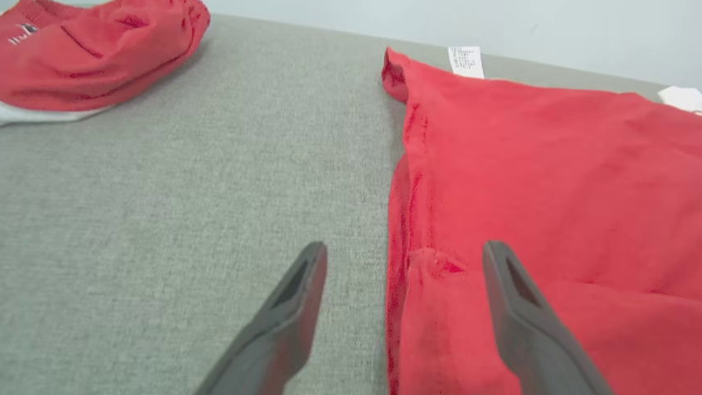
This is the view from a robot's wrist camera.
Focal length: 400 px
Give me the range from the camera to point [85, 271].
About 17 cm.
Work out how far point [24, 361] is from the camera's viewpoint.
About 14 cm.
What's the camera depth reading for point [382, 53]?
About 36 cm.
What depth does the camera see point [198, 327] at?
About 15 cm.
